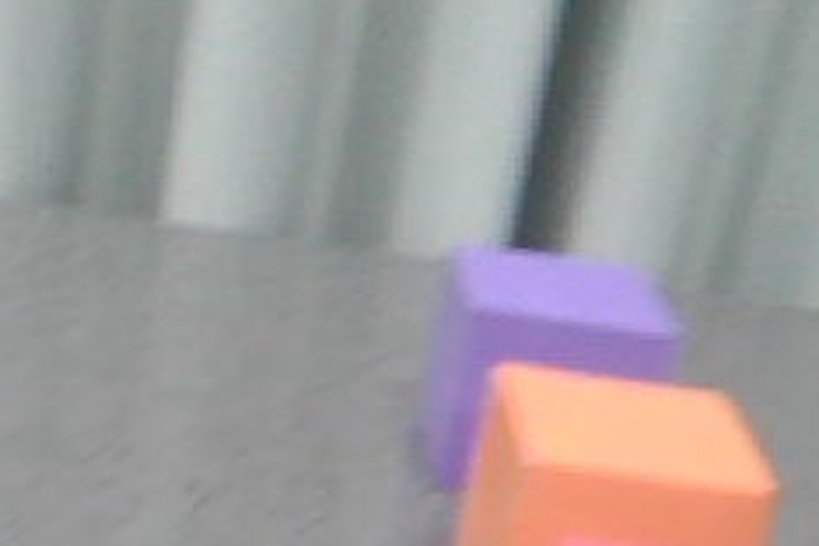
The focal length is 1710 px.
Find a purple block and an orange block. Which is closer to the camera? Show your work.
Purple block: pixel (516, 306), depth ≈ 49.7 cm
Orange block: pixel (600, 456), depth ≈ 39.8 cm
Depths: 39.8 < 49.7
Answer: orange block
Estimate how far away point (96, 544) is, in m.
0.452
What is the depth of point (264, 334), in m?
0.611
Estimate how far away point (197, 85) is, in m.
0.708
